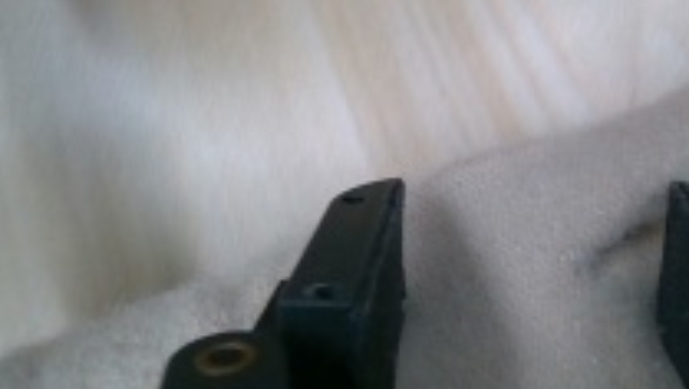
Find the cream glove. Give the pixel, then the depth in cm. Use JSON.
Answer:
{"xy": [542, 268], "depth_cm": 10.0}

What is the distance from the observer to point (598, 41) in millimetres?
134

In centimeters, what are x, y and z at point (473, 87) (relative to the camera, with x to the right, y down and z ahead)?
(2.5, -2.1, 13.8)

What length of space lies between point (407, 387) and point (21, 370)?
0.175 ft

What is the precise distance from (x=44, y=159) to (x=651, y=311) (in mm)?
118

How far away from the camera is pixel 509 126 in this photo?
0.443 ft

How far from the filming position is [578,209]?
10.1 centimetres

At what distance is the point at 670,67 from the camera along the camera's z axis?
5.14 inches

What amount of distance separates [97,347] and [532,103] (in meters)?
0.085

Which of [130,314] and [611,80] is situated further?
[611,80]

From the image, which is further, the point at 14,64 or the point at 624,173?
the point at 14,64

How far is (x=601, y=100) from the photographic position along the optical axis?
5.21 inches

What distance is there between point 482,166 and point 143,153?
72mm

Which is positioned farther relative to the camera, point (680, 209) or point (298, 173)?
point (298, 173)

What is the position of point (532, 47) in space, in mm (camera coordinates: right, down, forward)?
(37, -29, 137)

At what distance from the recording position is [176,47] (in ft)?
0.493

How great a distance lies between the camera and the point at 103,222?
0.485 feet

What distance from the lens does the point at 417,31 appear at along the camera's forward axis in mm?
141
